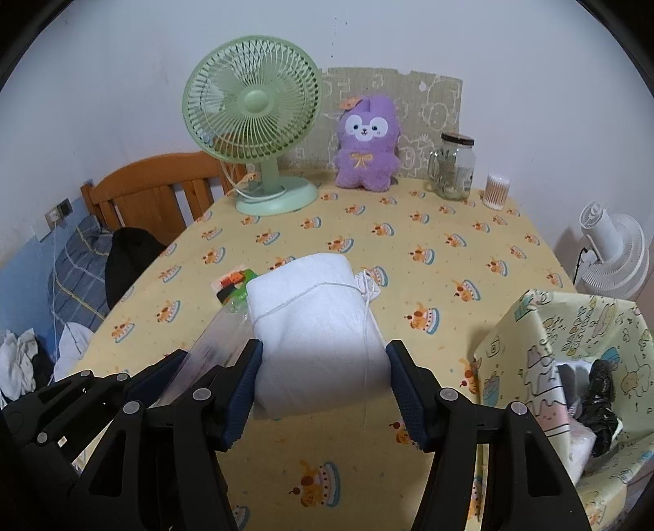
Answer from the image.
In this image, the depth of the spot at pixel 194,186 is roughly 675 millimetres.
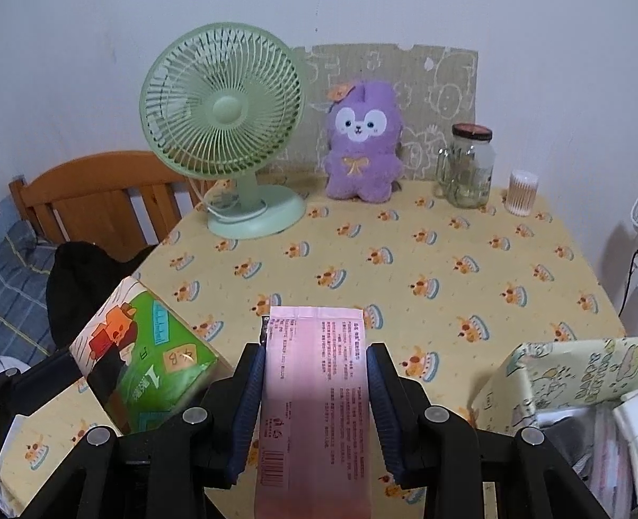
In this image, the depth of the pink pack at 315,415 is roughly 104 millimetres.
